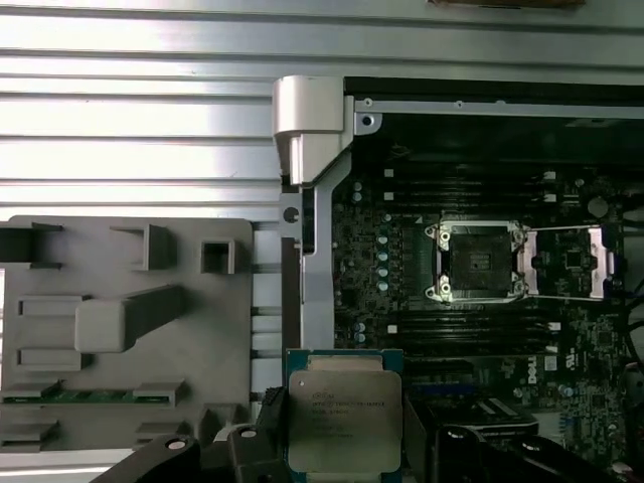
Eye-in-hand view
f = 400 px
What's the length of the vector from the open socket seen at [475, 263] to the surface at [388, 330]?
about 10.3 cm
What's the length of the vector from the grey fixture seen at [121, 323] to the cpu seen at [344, 422]?
about 14.4 cm
What's the length of the vector from the surface at [189, 61] to the surface at [156, 139]?
about 7.9 cm
What's the length of the vector from the surface at [502, 388] to the surface at [338, 210]?
about 22.3 cm
What's the length of the vector from the surface at [63, 290] to the surface at [79, 107]?
about 16.9 cm
Quick one: depth of the surface at [189, 61]?
about 37.1 cm
The open socket seen at [475, 263] — depth?
about 36.4 cm
How far away does the grey fixture seen at [121, 323] sit from the point where this was shot?
about 22.3 cm
